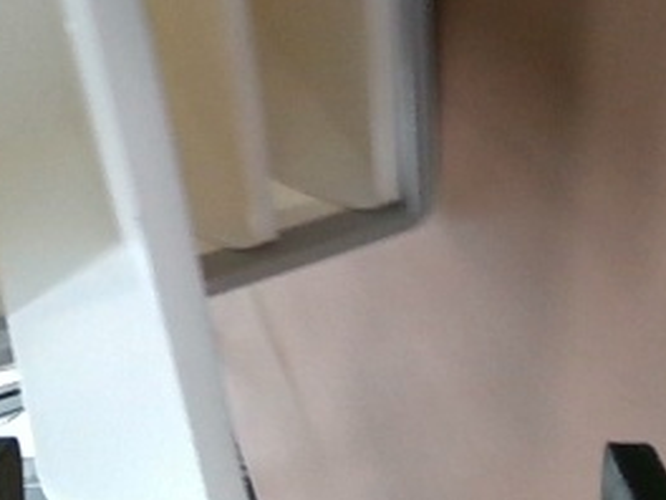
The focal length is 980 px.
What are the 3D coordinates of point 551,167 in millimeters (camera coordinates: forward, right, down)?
(362, 82, -31)

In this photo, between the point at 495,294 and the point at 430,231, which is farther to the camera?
the point at 430,231

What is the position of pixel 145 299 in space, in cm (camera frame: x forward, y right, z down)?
(28.8, -5.4, 1.3)

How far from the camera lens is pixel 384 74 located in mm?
438

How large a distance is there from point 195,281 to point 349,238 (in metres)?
0.215

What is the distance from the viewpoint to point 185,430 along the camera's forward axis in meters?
0.291

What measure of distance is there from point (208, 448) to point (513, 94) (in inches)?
7.00

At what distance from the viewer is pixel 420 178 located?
1.536 ft

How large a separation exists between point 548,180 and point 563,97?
40mm

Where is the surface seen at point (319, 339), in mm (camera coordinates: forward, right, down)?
(827, -11, 72)

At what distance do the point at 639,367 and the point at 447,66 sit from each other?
0.513ft

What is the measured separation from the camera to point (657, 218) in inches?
12.07

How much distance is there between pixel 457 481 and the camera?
57.9cm

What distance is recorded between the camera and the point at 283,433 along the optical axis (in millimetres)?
1127

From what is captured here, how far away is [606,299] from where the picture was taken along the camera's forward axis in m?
0.352

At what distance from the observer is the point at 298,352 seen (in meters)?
0.924

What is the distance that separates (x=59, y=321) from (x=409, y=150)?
18.3 centimetres

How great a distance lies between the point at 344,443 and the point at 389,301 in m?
0.272

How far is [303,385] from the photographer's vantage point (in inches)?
36.90
